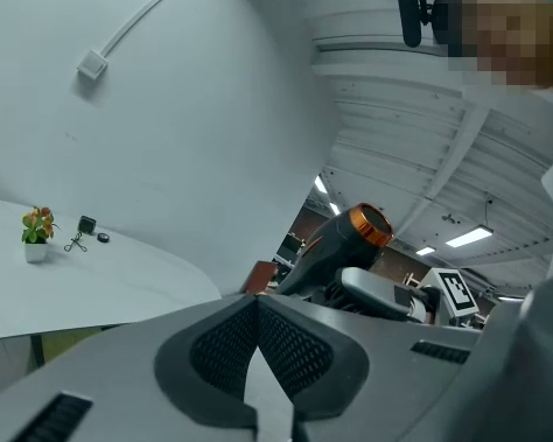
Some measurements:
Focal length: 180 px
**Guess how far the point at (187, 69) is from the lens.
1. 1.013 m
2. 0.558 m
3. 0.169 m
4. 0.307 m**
2

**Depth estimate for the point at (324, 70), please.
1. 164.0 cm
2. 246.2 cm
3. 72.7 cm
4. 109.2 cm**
4

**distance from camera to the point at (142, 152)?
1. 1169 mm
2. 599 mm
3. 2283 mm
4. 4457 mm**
2

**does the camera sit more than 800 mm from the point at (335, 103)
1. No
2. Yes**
2

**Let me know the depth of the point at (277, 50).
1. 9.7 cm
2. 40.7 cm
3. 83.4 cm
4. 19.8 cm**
3

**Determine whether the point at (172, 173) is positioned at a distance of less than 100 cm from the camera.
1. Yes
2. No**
1

